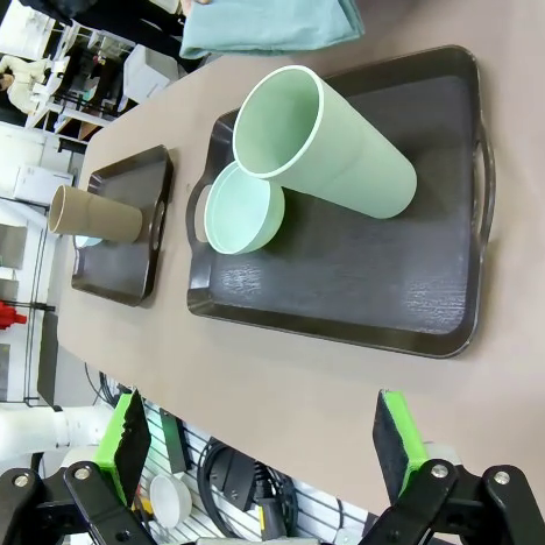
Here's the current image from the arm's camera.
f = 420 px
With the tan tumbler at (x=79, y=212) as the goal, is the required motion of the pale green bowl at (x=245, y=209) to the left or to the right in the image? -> left
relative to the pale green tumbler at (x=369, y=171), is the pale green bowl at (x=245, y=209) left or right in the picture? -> left
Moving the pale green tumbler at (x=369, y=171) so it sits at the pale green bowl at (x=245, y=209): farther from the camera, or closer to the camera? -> farther
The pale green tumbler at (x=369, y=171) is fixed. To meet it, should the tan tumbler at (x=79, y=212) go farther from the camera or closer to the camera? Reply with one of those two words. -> closer
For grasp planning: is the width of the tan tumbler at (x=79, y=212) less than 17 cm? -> Yes
